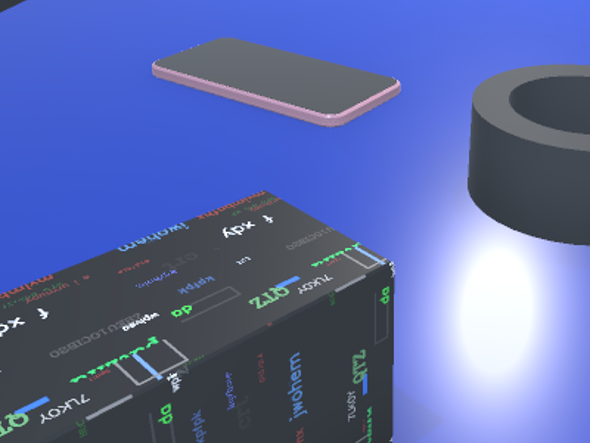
Which one's nearer, pixel <171, 148> or the box near <121, 423>? The box near <121, 423>
From this vantage point, how far off is pixel <276, 39> in mm? 668 mm
Which sits in front relative to the camera, the phone near <278, 80> or pixel <43, 0>? The phone near <278, 80>
between pixel <160, 296> and pixel <260, 87> which is further from camera Pixel <260, 87>
I want the depth gap: how far behind pixel <313, 338> is pixel <248, 71> in mm? 341 mm
